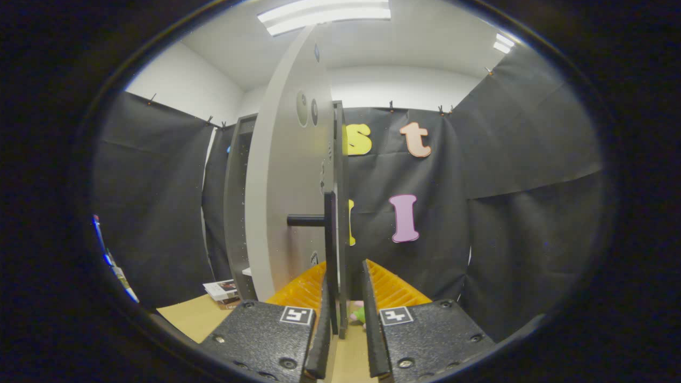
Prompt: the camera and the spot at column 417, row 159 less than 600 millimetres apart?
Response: no

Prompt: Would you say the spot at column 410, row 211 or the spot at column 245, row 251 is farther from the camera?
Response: Depth comparison of the spot at column 410, row 211 and the spot at column 245, row 251: the farther is the spot at column 410, row 211.

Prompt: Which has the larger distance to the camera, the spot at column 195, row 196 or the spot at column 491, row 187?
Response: Between the spot at column 491, row 187 and the spot at column 195, row 196, the one that lies farther from the camera is the spot at column 195, row 196.

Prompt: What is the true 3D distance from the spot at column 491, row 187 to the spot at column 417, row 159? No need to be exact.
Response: In the real scene, the spot at column 491, row 187 and the spot at column 417, row 159 are separated by 479 millimetres, point to point.

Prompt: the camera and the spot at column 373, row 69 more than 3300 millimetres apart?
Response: no

